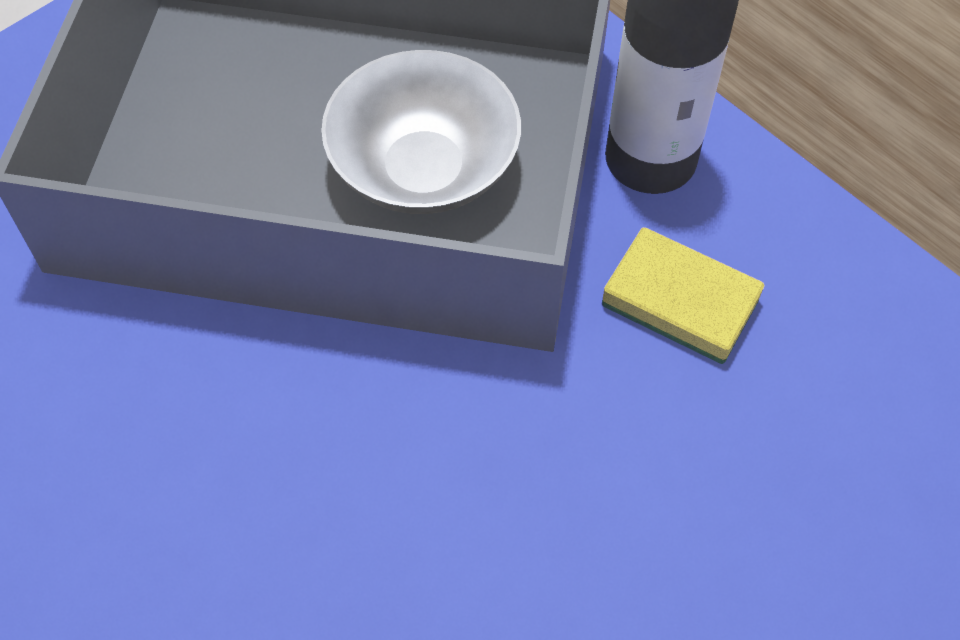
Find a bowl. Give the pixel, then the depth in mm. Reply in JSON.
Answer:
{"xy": [421, 131], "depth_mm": 1030}

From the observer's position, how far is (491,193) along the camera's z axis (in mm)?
1004

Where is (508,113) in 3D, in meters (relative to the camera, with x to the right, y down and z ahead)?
(0.023, -0.164, 0.995)

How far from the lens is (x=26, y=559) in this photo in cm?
85.3

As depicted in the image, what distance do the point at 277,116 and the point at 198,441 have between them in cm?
29.7

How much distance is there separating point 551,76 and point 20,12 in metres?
1.471

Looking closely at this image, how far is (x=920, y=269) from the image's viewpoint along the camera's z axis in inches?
38.31

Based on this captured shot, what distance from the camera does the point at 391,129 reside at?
102.9 centimetres

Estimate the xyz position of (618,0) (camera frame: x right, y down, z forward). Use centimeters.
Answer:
(17.7, -40.9, 160.2)

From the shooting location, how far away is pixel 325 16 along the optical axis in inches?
43.10

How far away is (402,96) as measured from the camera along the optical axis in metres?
1.030

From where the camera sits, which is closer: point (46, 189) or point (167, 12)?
point (46, 189)

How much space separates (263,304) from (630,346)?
280mm

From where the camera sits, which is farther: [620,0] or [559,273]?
[620,0]

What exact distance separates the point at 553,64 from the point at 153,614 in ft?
1.822

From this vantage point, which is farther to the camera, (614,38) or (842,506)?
(614,38)

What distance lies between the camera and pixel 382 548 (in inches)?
33.76

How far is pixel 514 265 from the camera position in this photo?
33.12 inches
